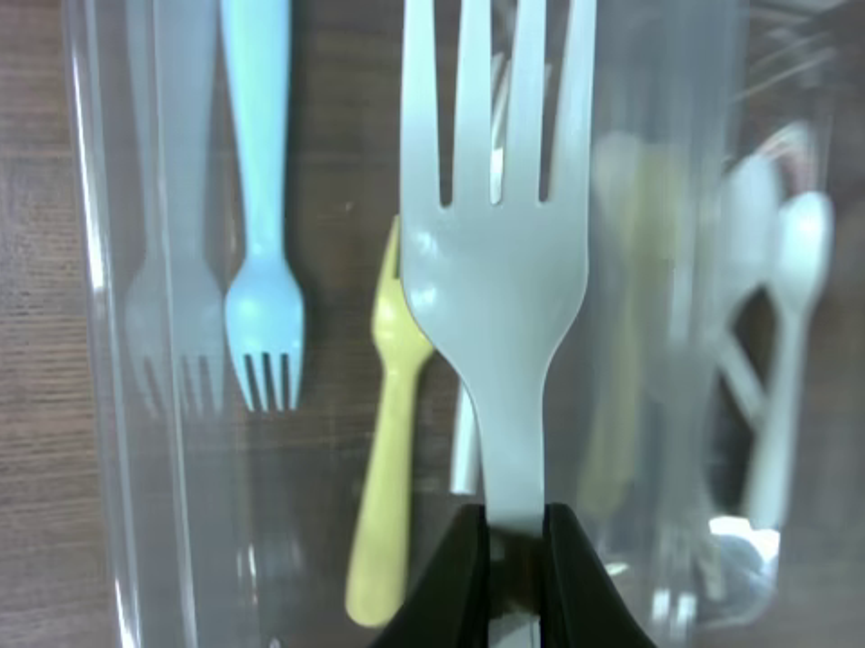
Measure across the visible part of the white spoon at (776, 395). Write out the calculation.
Real size ≈ 16.2 cm
Opposite edges: (754, 528), (812, 193)
Size in the image = sqrt((812 - 754)^2 + (528 - 193)^2) = 340 px
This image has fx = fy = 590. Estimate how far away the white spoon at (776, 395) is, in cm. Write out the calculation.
Depth = focal length * real size / size in the image = 590 * 16.2 / 340 = 28.1 cm
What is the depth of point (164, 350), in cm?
20.9
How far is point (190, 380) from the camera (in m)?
0.21
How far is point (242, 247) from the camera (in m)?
0.21
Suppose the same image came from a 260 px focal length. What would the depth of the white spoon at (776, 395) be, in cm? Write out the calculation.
Depth = focal length * real size / size in the image = 260 * 16.2 / 340 = 12.4 cm
